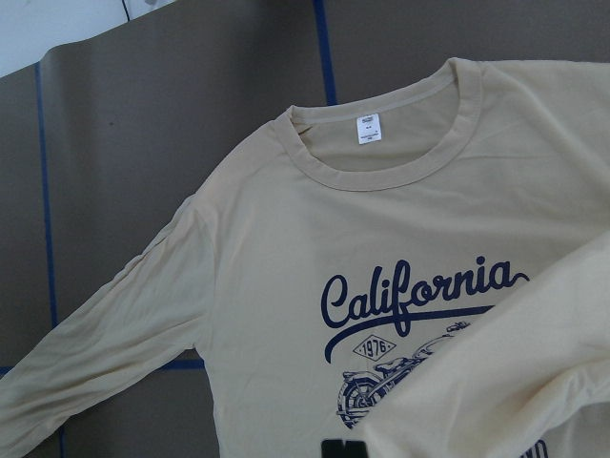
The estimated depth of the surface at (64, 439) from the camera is 531 millimeters.
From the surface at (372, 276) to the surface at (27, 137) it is 498 millimeters.
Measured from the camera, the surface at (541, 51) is 351 millimeters away.
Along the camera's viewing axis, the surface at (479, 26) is 370 millimeters out.
